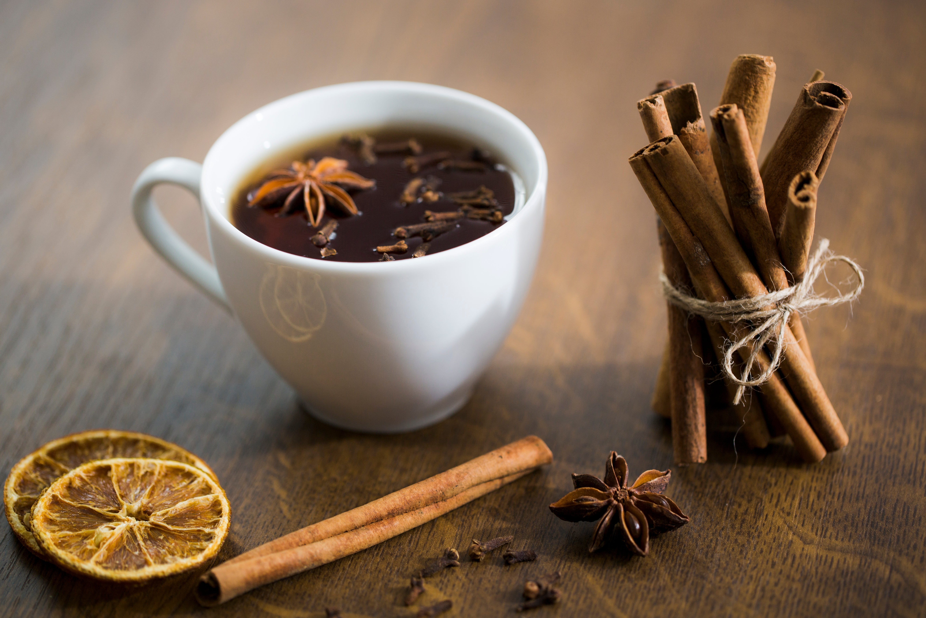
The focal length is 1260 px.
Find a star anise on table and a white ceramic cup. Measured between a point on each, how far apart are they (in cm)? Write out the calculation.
Star anise on table: at (621, 505), depth: about 29.3 cm
White ceramic cup: at (362, 307), depth: about 29.1 cm
Difference in the image plane: about 7.6 cm
Depth difference = 29.3 - 29.1 = 0.2 cm
Total distance = sqrt(difference in the image plane^2 + depth difference^2) = sqrt(7.6^2 + 0.2^2) = 7.6 cm
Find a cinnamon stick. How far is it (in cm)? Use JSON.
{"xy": [326, 549], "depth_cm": 28.9}
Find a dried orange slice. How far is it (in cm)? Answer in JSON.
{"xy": [132, 520], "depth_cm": 28.7}
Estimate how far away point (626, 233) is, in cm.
39.6
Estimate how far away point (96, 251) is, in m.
0.401
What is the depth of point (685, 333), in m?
0.308
